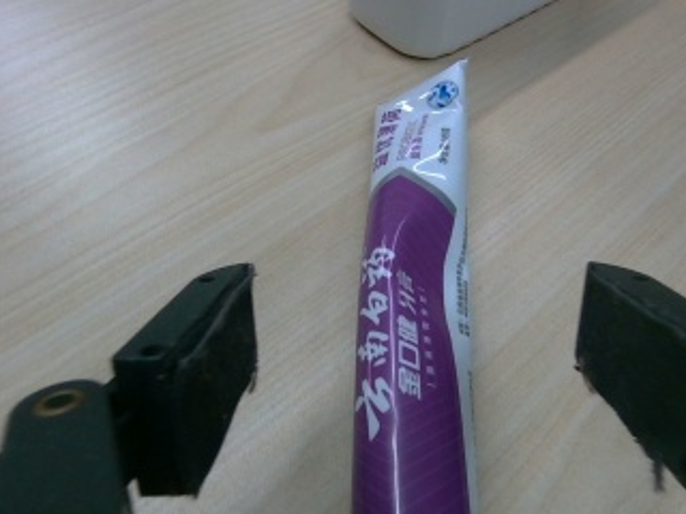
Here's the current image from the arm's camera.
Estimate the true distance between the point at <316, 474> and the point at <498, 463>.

5.1 cm

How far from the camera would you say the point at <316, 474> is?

13.0 cm

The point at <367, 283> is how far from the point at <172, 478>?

7.6 cm

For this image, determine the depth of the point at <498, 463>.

12.8 cm

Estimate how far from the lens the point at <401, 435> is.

10.9 cm

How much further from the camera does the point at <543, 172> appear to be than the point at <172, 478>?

11.4 cm

